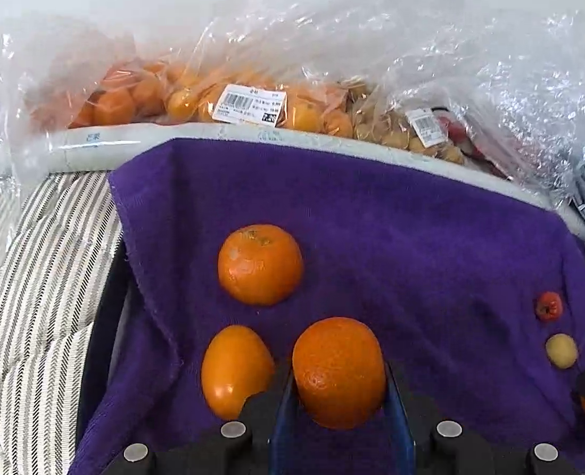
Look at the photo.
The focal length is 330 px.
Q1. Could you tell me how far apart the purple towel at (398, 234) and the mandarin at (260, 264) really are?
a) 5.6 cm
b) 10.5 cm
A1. b)

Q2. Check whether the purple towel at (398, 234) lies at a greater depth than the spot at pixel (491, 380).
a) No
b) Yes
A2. b)

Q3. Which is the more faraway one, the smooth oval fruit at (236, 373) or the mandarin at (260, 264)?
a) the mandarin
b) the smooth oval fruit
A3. a)

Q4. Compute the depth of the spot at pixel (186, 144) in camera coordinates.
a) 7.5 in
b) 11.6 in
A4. a)

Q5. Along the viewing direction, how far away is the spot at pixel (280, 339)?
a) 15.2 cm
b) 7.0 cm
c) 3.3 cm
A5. a)

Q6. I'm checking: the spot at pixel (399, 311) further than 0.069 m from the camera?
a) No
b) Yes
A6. b)

